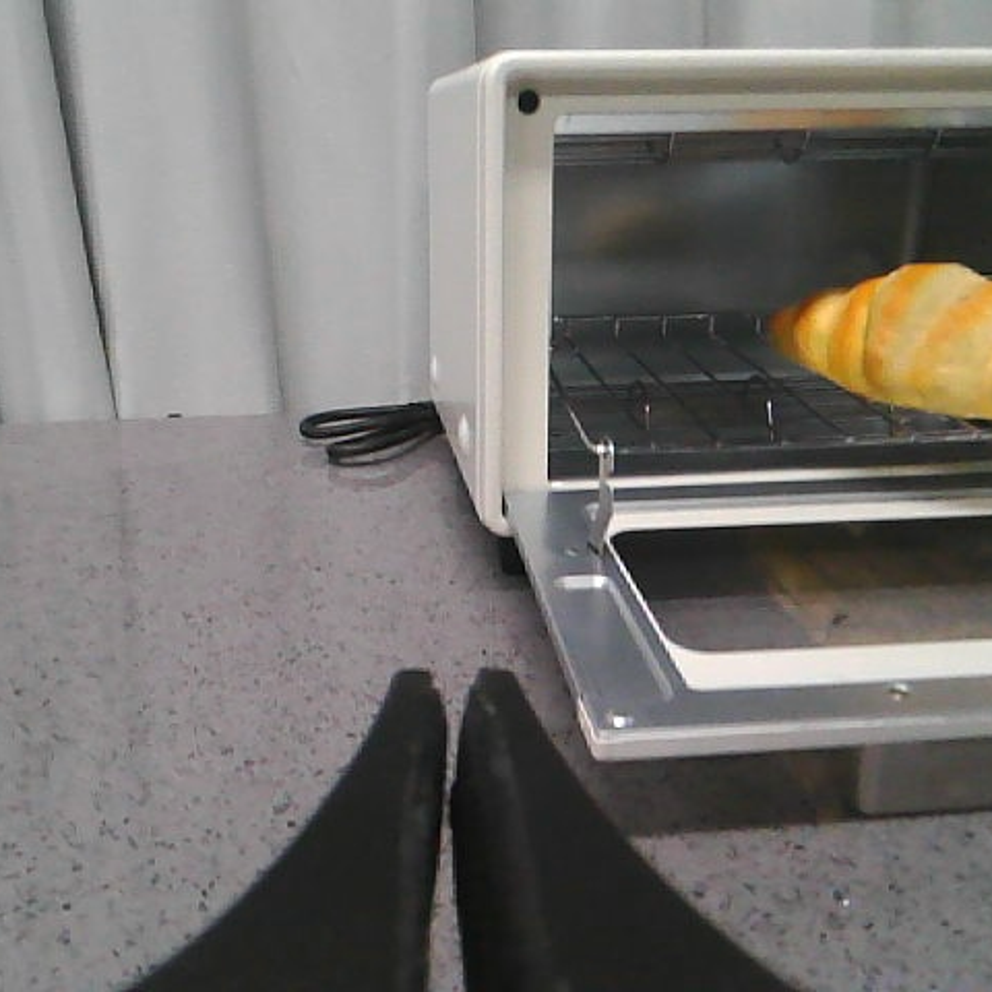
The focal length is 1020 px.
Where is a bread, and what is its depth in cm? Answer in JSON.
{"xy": [959, 342], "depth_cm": 36.2}
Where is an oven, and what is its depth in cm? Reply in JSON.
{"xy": [484, 269], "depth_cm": 36.6}
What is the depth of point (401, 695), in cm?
10.5
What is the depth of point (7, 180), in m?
0.611
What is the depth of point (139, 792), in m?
0.290
